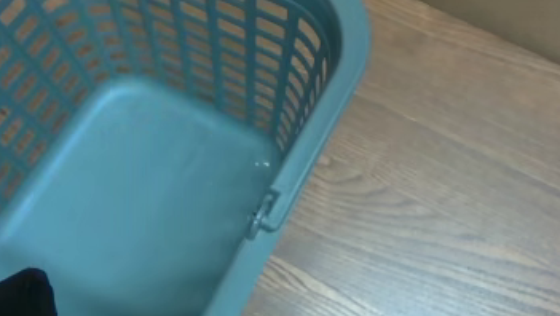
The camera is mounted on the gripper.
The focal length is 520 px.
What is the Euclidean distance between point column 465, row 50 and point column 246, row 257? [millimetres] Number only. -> 481
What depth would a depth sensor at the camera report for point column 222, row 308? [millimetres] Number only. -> 265
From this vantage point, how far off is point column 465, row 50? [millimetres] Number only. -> 637
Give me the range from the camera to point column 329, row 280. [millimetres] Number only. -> 539
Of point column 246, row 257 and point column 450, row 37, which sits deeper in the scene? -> point column 450, row 37
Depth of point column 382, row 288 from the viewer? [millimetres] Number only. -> 536
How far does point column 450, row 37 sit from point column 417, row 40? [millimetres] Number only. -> 45
